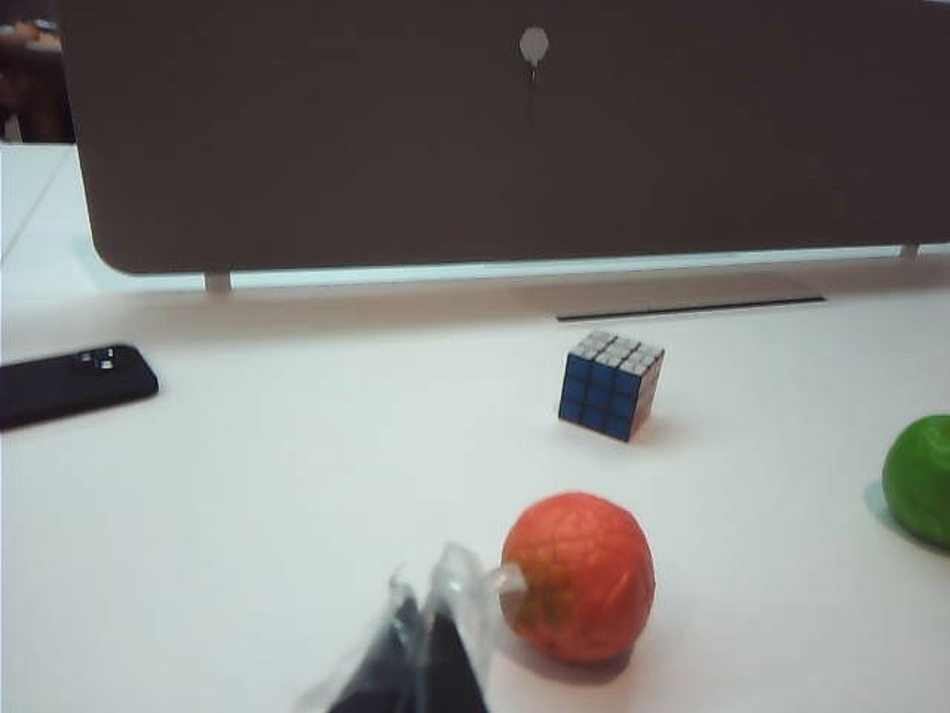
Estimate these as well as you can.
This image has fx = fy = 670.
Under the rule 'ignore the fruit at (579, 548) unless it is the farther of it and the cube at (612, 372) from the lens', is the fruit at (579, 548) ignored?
Yes.

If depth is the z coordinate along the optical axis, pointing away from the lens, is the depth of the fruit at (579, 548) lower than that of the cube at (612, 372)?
Yes.

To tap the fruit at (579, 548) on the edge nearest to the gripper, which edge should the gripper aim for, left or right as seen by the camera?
Left.

